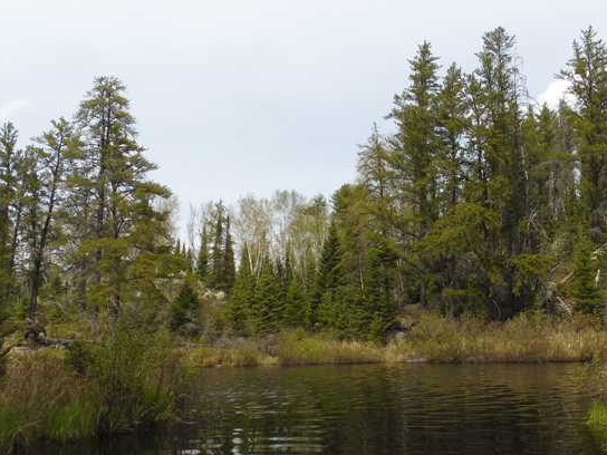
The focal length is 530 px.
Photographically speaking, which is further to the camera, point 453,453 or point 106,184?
point 106,184

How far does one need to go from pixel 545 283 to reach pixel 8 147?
123 feet

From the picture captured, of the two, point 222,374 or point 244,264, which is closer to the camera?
point 222,374

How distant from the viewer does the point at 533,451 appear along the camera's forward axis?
708cm

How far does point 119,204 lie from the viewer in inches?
1284

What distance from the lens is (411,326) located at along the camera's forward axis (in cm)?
3517

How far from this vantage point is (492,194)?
110 feet

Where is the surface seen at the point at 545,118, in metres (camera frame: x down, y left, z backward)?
(-10.50, -23.30, -49.04)

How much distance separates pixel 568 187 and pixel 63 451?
4983cm

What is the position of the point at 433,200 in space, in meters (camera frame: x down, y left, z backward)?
(-1.94, -9.28, -36.99)

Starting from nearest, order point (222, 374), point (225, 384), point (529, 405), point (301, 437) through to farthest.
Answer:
point (301, 437) < point (529, 405) < point (225, 384) < point (222, 374)

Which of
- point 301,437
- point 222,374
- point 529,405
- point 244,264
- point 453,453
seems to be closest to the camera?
point 453,453

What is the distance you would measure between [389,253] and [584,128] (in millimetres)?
15406

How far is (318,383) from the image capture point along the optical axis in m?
19.8

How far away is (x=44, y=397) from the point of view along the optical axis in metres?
9.65

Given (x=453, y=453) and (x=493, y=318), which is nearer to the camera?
(x=453, y=453)

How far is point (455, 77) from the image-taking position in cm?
3688

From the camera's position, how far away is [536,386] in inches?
590

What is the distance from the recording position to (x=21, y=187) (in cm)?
3980

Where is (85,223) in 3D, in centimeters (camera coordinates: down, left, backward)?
(-22, 1285, -3391)

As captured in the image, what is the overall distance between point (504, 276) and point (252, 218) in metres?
34.5

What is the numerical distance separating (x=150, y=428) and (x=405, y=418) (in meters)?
5.03

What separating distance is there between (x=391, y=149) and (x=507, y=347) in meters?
17.4
